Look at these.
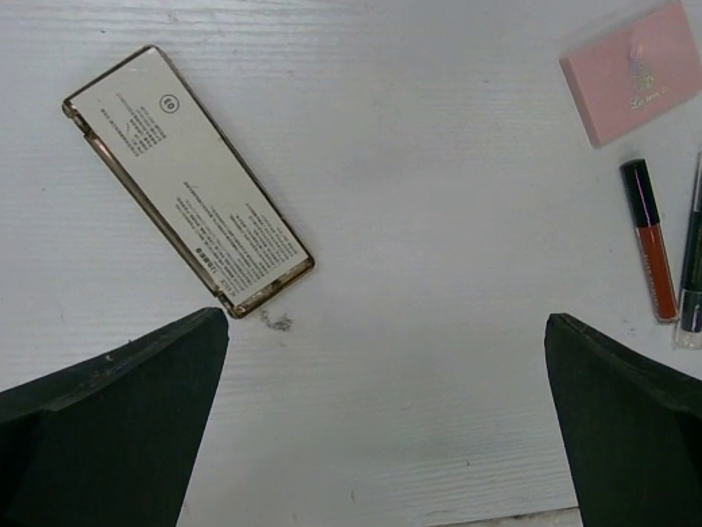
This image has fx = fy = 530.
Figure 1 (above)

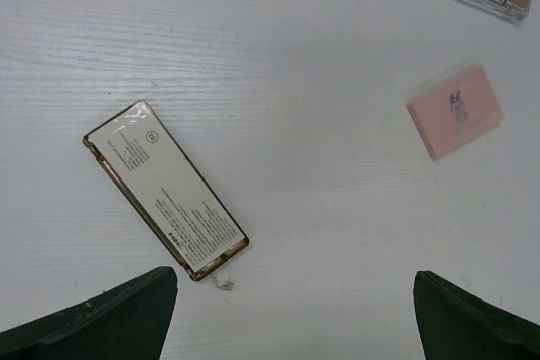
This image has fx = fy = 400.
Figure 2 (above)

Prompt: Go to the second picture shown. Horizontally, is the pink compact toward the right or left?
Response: right

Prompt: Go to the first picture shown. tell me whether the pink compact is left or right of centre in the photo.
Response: right

